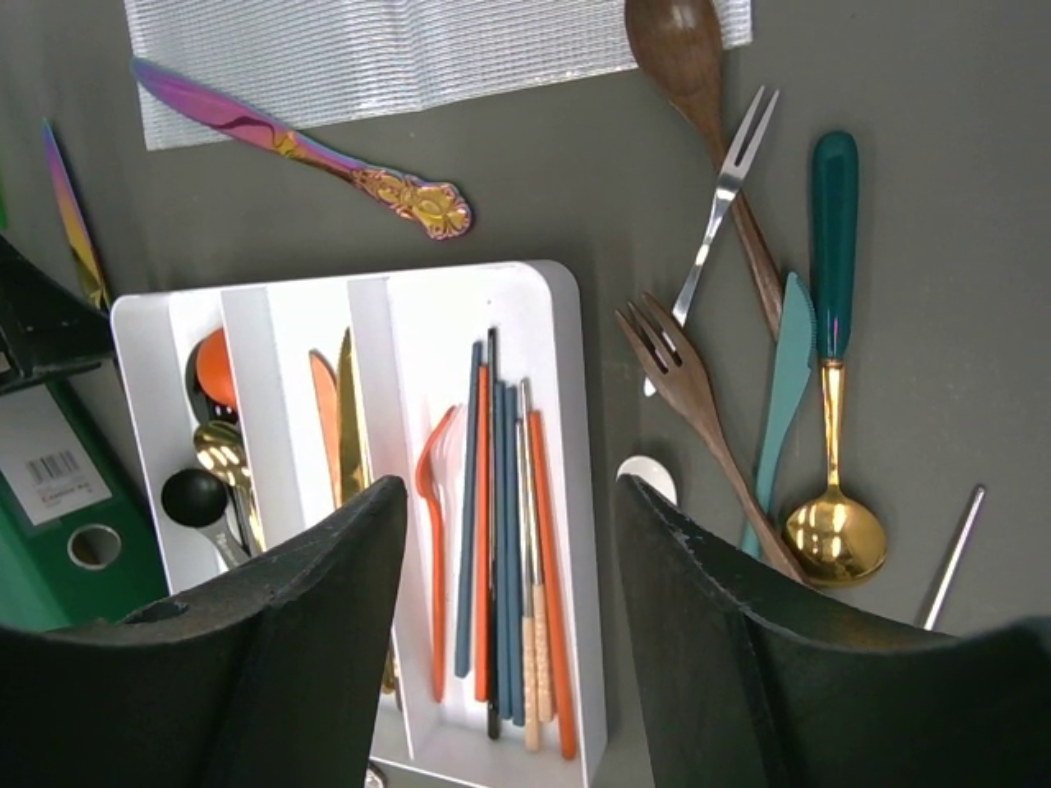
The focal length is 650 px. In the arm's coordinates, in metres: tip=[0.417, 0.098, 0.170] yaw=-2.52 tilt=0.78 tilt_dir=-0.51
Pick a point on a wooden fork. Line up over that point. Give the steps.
Wooden fork: pixel (669, 360)
Going straight down, the gripper lands at: (646, 387)
Offset right in the picture ~ 0.011 m
Offset up in the picture ~ 0.014 m
Picture right, in the arm's axes = (cos(yaw), sin(yaw)) = (cos(-2.52), sin(-2.52)) = (-0.813, -0.582)
Picture up, in the arm's axes = (-sin(yaw), cos(yaw)) = (0.582, -0.813)
Move = offset right * picture right + offset up * picture up = 0.011 * (-0.813, -0.582) + 0.014 * (0.582, -0.813) = (-0.001, -0.018) m
New position = tip + move = (0.417, 0.098) + (-0.001, -0.018) = (0.416, 0.080) m
Length of the move = sqrt((-0.001)**2 + (-0.018)**2) = 0.018 m
Lined up already (within 0.02 m)? 0.018 < 0.02, so yes
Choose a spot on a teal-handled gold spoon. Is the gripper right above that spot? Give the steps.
Teal-handled gold spoon: pixel (838, 540)
Going straight down, the gripper lands at: (646, 387)
Offset right in the picture ~ 0.083 m
Offset up in the picture ~ -0.057 m
Picture right, in the arm's axes = (cos(yaw), sin(yaw)) = (cos(-2.52), sin(-2.52)) = (-0.813, -0.582)
Picture up, in the arm's axes = (-sin(yaw), cos(yaw)) = (0.582, -0.813)
Move = offset right * picture right + offset up * picture up = 0.083 * (-0.813, -0.582) + (-0.057) * (0.582, -0.813) = (-0.101, -0.002) m
New position = tip + move = (0.417, 0.098) + (-0.101, -0.002) = (0.316, 0.096) m
Length of the move = sqrt((-0.101)**2 + (-0.002)**2) = 0.101 m
Lined up (within 0.02 m)? 0.101 >= 0.02, so no
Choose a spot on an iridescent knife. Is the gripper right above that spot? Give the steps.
Iridescent knife: pixel (421, 201)
Going straight down, the gripper lands at: (646, 387)
Offset right in the picture ~ -0.109 m
Offset up in the picture ~ 0.083 m
Picture right, in the arm's axes = (cos(yaw), sin(yaw)) = (cos(-2.52), sin(-2.52)) = (-0.813, -0.582)
Picture up, in the arm's axes = (-sin(yaw), cos(yaw)) = (0.582, -0.813)
Move = offset right * picture right + offset up * picture up = -0.109 * (-0.813, -0.582) + 0.083 * (0.582, -0.813) = (0.137, -0.004) m
New position = tip + move = (0.417, 0.098) + (0.137, -0.004) = (0.554, 0.094) m
Length of the move = sqrt(0.137**2 + (-0.004)**2) = 0.137 m
Lined up (within 0.02 m)? 0.137 >= 0.02, so no
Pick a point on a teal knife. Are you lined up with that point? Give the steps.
Teal knife: pixel (797, 337)
Going straight down, the gripper lands at: (646, 387)
Offset right in the picture ~ 0.061 m
Offset up in the picture ~ 0.025 m
Picture right, in the arm's axes = (cos(yaw), sin(yaw)) = (cos(-2.52), sin(-2.52)) = (-0.813, -0.582)
Picture up, in the arm's axes = (-sin(yaw), cos(yaw)) = (0.582, -0.813)
Move = offset right * picture right + offset up * picture up = 0.061 * (-0.813, -0.582) + 0.025 * (0.582, -0.813) = (-0.035, -0.056) m
New position = tip + move = (0.417, 0.098) + (-0.035, -0.056) = (0.382, 0.042) m
Length of the move = sqrt((-0.035)**2 + (-0.056)**2) = 0.066 m
Lined up (within 0.02 m)? 0.066 >= 0.02, so no
